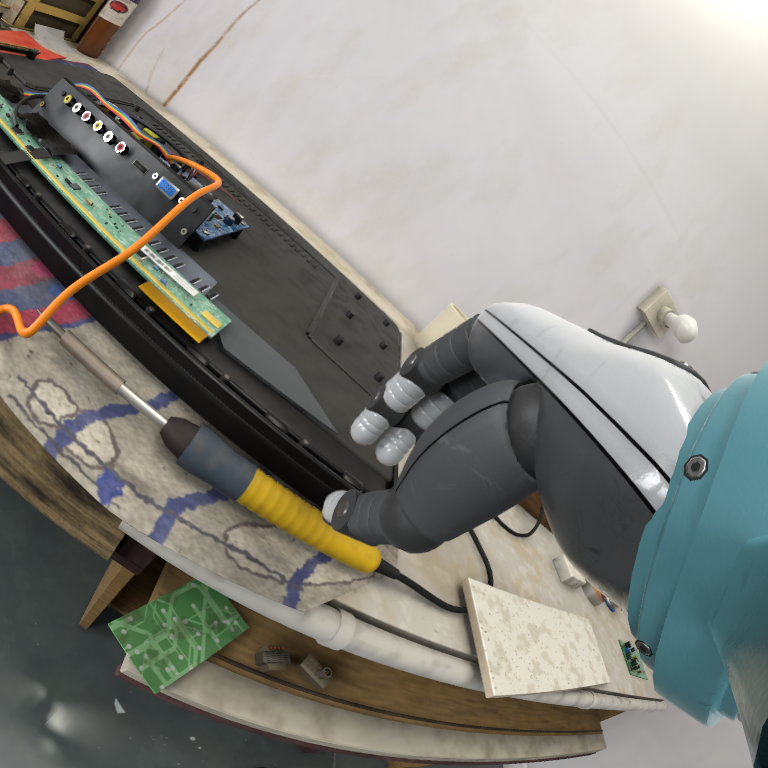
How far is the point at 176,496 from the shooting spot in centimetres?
16.5

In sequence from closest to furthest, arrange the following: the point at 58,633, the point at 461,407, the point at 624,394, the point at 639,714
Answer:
the point at 624,394 → the point at 461,407 → the point at 58,633 → the point at 639,714

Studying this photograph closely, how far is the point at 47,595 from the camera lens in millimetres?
511

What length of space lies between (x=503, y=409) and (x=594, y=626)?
1.879 ft

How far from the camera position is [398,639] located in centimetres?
20.7

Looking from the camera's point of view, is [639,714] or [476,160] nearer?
[476,160]

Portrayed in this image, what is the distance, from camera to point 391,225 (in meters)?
0.697

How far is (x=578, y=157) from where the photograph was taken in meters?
0.613

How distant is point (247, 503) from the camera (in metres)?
0.183

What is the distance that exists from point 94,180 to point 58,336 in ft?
0.490

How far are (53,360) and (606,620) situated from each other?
29.56 inches

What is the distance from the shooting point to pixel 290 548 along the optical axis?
19.7 centimetres

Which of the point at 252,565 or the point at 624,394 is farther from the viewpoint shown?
the point at 252,565

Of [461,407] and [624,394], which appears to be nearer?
[624,394]

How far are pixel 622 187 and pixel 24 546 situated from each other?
1.439 meters

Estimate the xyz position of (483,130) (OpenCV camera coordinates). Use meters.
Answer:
(0.181, -0.461, 0.603)

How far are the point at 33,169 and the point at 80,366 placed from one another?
0.157m

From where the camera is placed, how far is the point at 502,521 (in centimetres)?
44.9

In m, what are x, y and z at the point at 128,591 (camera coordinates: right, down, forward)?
(-0.483, 0.392, 0.567)

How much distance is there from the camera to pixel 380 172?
2.129 ft

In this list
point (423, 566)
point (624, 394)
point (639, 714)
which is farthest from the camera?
point (639, 714)

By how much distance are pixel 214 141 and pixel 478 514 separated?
31.43 inches

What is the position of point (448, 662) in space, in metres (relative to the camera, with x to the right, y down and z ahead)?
(0.043, 0.187, 0.218)
